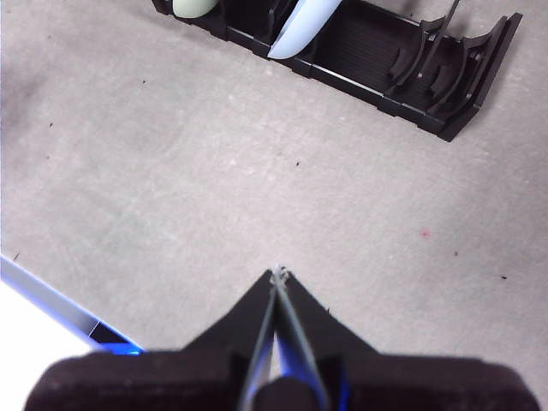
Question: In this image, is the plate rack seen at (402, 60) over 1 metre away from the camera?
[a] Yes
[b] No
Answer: [b]

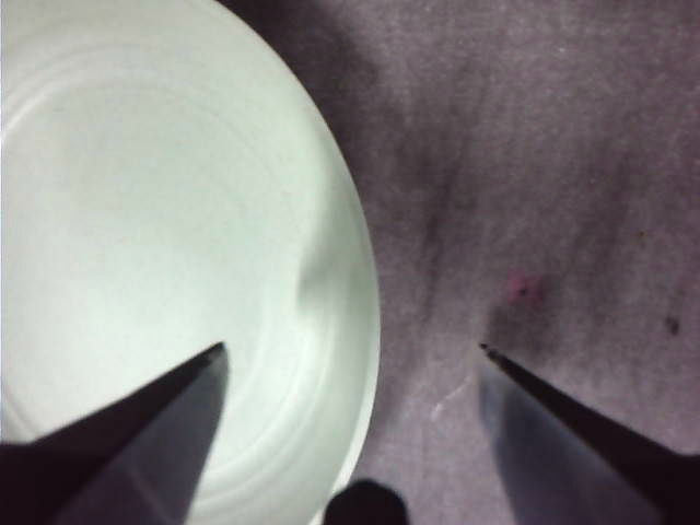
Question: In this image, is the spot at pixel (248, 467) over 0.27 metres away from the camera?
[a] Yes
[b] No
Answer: [b]

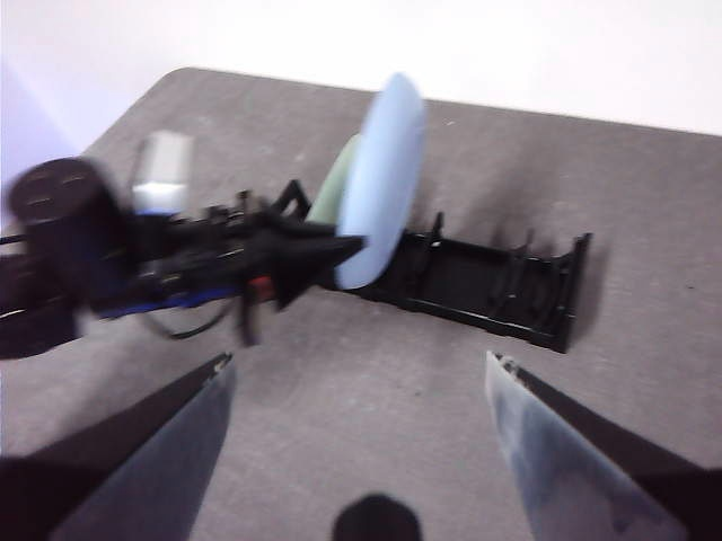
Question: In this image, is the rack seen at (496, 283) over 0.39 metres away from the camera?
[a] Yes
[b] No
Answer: [a]

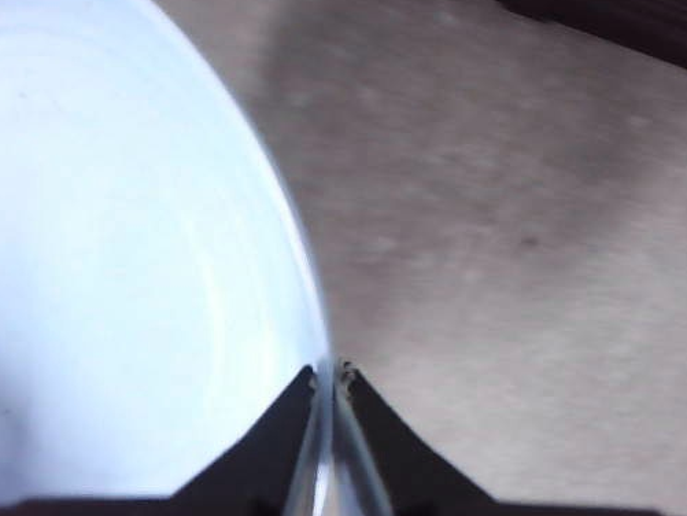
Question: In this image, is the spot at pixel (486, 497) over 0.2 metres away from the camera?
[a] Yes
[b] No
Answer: [b]

